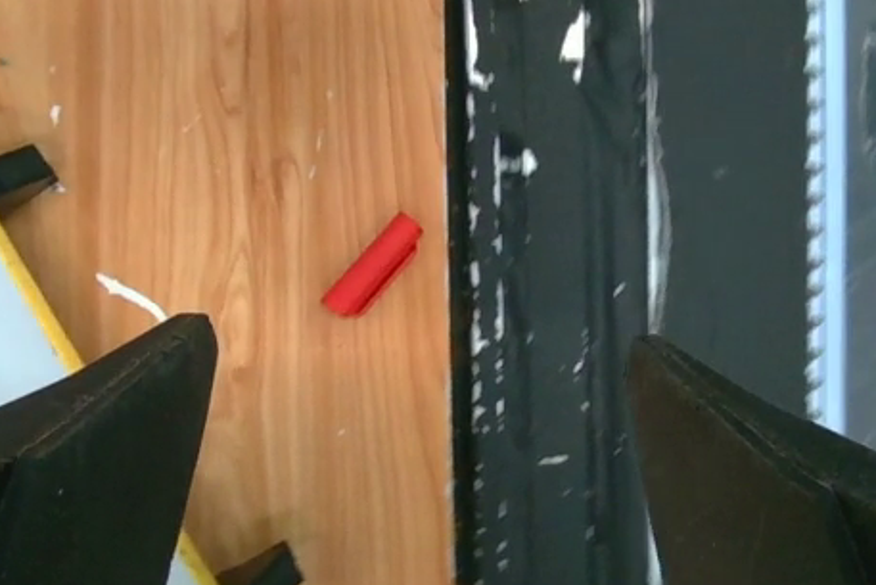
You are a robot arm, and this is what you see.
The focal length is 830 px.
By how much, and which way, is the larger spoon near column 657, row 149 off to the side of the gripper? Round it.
not in the image

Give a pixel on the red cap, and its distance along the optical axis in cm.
column 370, row 263, 28 cm

